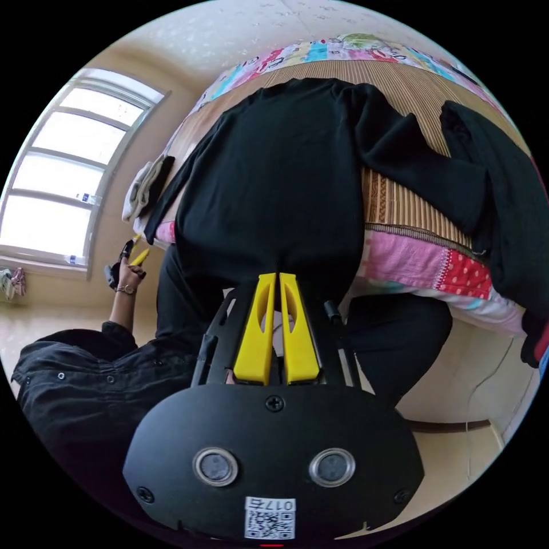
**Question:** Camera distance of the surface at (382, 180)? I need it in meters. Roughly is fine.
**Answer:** 0.13 m, roughly.

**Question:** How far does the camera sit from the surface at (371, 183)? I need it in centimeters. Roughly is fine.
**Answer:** About 14 cm from the camera.

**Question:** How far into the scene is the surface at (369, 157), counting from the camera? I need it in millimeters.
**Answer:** Around 131 mm.

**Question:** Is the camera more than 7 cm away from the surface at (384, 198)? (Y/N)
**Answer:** Y

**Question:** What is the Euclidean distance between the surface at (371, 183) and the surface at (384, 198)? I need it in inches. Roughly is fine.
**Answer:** Around 1 in, point to point.

